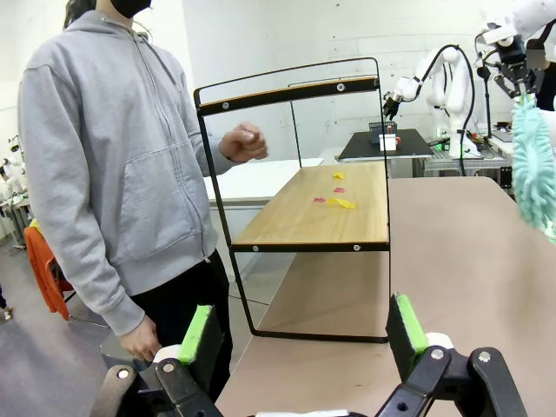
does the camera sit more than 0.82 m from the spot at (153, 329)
No
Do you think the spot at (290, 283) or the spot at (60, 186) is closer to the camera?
spot at (60, 186)
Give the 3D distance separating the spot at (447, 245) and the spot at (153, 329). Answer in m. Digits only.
0.623
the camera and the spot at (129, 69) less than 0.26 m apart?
No
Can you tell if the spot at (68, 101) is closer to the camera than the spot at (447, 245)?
Yes
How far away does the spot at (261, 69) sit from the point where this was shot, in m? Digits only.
2.842
